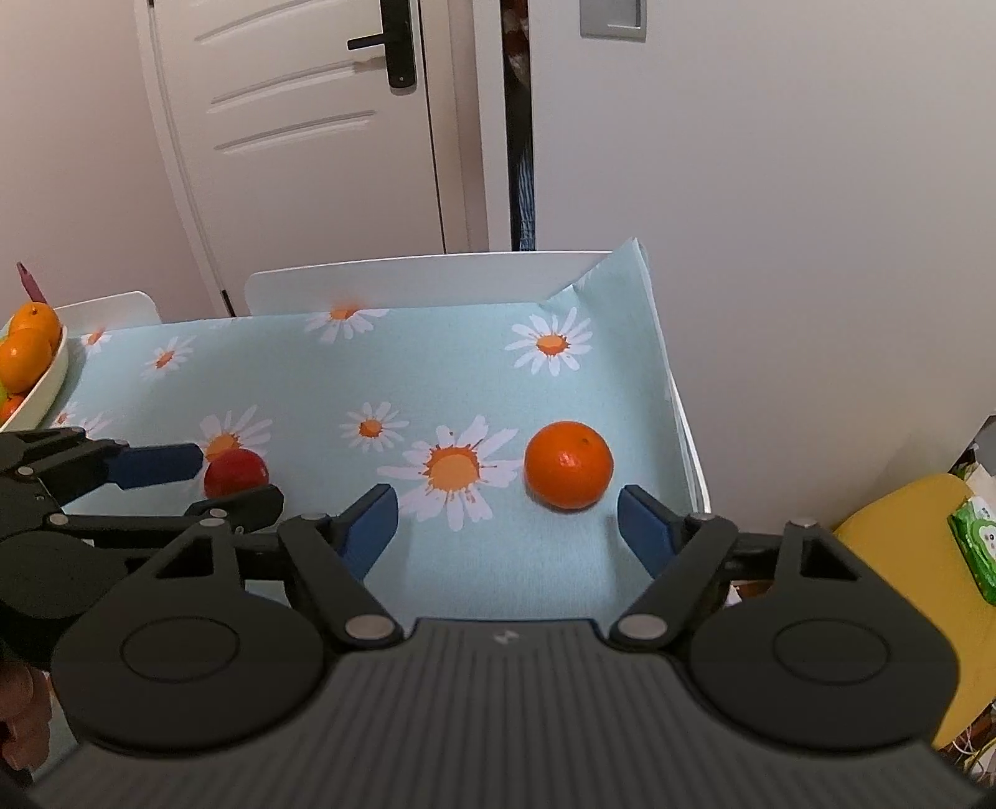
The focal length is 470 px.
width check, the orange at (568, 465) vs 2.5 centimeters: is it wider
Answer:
yes
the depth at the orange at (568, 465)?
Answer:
17.6 centimeters
